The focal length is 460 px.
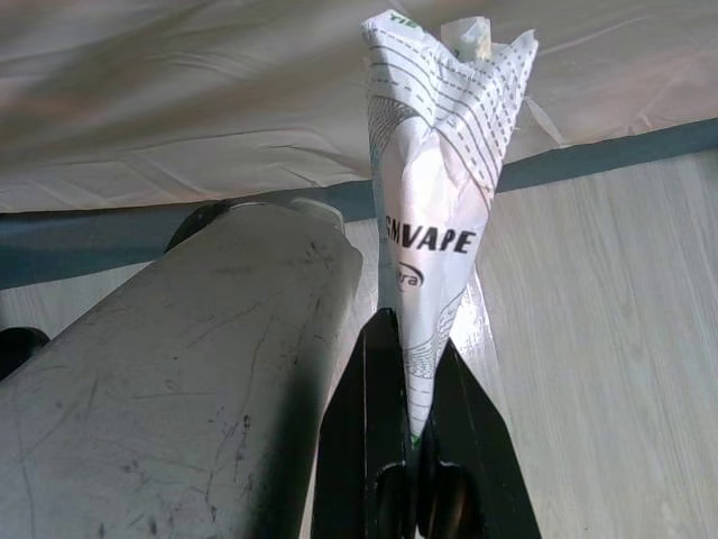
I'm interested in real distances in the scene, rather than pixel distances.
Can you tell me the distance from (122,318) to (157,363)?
0.054 ft

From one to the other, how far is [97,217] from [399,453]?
13.48 inches

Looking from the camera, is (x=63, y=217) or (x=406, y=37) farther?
(x=63, y=217)

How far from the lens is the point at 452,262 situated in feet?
0.212

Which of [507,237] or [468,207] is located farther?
[507,237]

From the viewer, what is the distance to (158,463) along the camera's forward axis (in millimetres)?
75

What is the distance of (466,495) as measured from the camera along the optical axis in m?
0.065

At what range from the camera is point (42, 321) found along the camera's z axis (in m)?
0.510

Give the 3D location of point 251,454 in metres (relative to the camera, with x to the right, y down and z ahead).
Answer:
(-0.019, 0.034, 0.081)

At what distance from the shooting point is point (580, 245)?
1.827 feet

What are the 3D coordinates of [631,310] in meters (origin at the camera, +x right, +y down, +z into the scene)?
(0.332, 0.059, 0.554)

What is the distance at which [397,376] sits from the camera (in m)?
0.074

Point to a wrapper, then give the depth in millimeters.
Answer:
[432, 170], 63 millimeters

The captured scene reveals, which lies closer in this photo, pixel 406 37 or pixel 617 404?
pixel 406 37

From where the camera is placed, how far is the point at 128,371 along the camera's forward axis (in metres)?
0.086

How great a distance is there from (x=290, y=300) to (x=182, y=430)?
0.165ft

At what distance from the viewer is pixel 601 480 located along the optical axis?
1.766 feet
